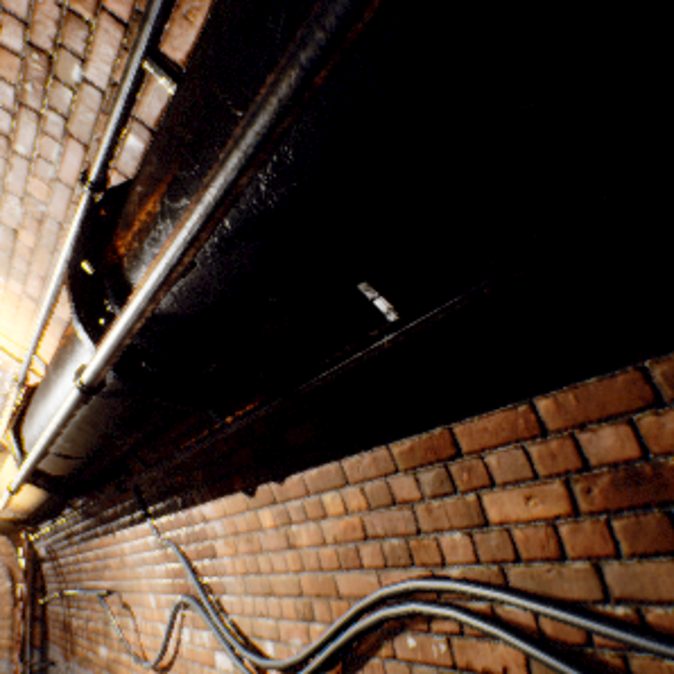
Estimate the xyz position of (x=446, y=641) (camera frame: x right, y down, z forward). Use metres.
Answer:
(0.30, 0.86, 2.15)

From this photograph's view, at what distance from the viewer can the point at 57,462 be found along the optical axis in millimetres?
2949

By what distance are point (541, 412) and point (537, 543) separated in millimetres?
338

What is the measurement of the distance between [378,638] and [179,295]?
163 centimetres

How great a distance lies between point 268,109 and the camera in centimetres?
66

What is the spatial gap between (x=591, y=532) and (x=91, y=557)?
6126 millimetres

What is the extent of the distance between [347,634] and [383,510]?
0.49 m

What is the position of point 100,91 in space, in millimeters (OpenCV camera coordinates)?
(-732, -756, 2135)

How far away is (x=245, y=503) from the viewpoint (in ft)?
10.8

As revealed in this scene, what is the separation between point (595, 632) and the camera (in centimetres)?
159

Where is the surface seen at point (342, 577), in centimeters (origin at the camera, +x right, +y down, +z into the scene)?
(1, 86, 265)

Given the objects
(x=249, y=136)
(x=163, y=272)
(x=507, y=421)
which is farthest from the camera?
(x=507, y=421)

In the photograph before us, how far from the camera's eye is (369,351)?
147 centimetres

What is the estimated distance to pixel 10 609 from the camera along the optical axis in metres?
15.2

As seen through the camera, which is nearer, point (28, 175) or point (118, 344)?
point (118, 344)

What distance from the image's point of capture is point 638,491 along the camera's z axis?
1531 millimetres

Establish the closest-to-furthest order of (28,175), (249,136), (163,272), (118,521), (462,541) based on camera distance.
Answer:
(249,136), (163,272), (462,541), (28,175), (118,521)

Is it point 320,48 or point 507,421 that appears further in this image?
point 507,421

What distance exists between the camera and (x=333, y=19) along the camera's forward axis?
21.8 inches

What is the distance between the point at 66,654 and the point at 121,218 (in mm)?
8508

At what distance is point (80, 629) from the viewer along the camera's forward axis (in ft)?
25.1

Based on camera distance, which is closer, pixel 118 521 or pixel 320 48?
pixel 320 48

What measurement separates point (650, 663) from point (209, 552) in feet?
8.85
